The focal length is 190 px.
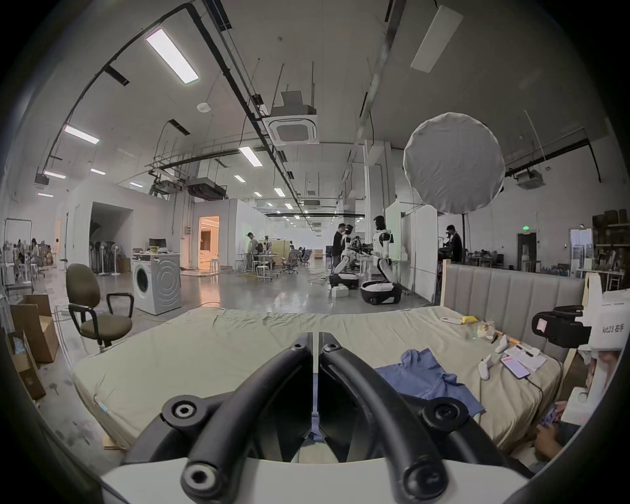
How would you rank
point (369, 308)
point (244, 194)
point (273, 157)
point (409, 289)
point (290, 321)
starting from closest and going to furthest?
point (290, 321) → point (369, 308) → point (409, 289) → point (273, 157) → point (244, 194)

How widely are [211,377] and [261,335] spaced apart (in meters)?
0.406

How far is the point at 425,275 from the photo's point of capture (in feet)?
10.106

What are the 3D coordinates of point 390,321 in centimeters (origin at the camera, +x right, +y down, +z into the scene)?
(48.6, 44.2, 108.8)

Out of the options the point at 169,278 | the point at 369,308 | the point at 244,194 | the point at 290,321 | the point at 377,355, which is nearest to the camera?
the point at 377,355

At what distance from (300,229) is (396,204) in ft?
14.513

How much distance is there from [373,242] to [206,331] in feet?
9.963

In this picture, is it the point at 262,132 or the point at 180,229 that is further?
the point at 180,229

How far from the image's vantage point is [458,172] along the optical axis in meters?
1.050

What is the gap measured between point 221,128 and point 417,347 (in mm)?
7278

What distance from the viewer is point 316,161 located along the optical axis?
7585 mm

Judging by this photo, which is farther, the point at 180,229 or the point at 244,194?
the point at 244,194

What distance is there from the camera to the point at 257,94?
12.391 ft

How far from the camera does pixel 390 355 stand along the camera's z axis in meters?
0.692

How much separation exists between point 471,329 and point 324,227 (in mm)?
7242

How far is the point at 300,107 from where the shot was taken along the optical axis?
9.136 ft

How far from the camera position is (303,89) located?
3769mm

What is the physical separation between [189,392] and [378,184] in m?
6.926

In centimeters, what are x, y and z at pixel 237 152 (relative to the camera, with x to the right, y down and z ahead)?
(-221.2, -287.0, 453.3)

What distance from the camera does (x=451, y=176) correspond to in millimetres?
1108

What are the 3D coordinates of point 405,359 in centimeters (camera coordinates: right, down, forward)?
(36.0, 42.4, 61.0)

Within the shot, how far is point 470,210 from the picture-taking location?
116.7 centimetres

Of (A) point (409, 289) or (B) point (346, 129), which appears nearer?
(A) point (409, 289)
